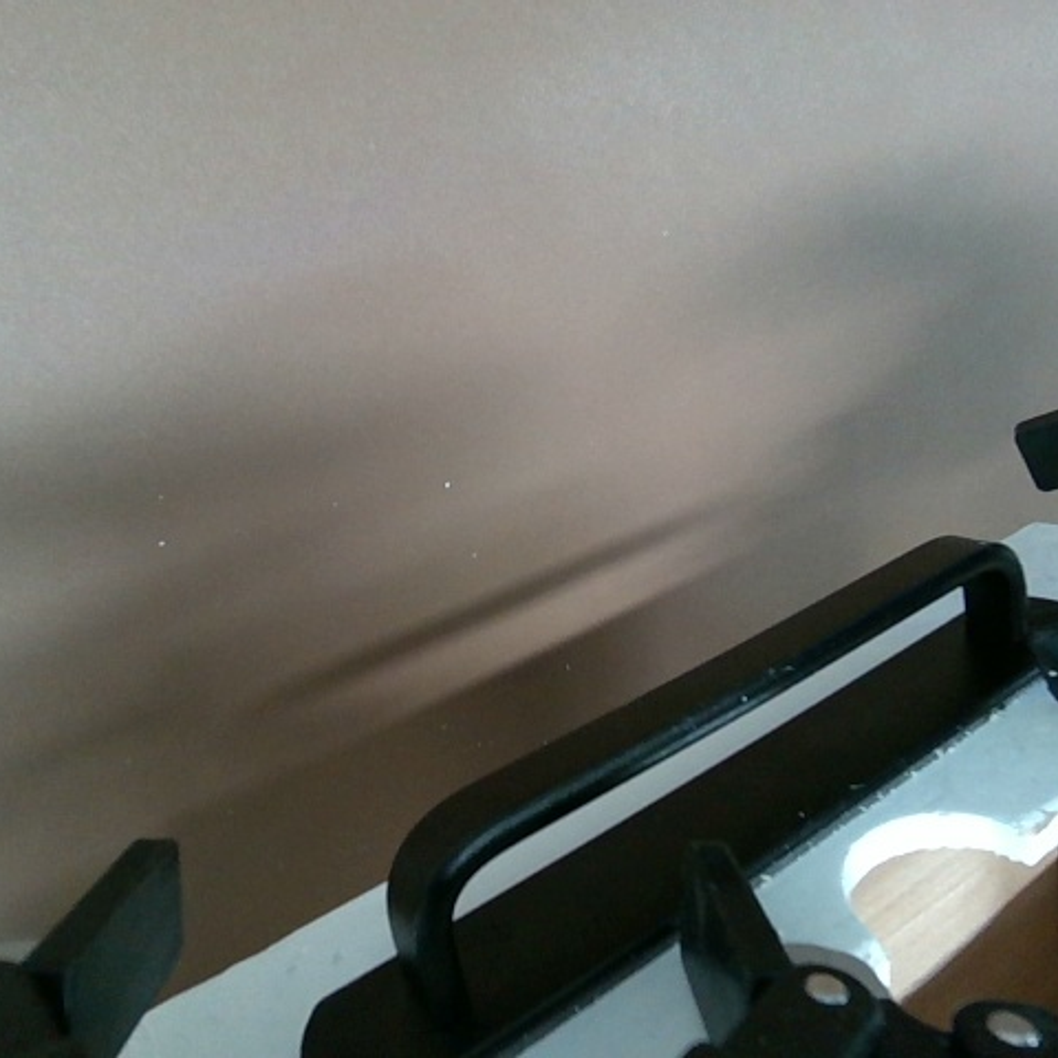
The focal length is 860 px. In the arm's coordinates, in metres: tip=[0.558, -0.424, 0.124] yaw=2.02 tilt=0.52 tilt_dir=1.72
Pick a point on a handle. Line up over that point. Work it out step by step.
Handle: at (488, 816)
Going straight down, the gripper lands at: (257, 651)
Gap right in the image ≈ 0.003 m
Gap up in the image ≈ 0.016 m (measured parallel to the ground, though from here the point appears below the landing spot)
Image right, in the arm's axes = (cos(yaw), sin(yaw)) = (cos(2.02), sin(2.02)) = (-0.434, 0.901)
Image up, in the arm's axes = (-sin(yaw), cos(yaw)) = (-0.901, -0.434)
Move = gap right · image right + gap up · image up = 0.003 · (-0.434, 0.901) + 0.016 · (-0.901, -0.434) = (-0.016, -0.004) m
New position = tip + move = (0.558, -0.424) + (-0.016, -0.004) = (0.542, -0.428) m
Distance to move = √((-0.016)² + (-0.004)²) = 0.016 m
Already lined up (within 0.02 m)? 0.016 < 0.02, so yes
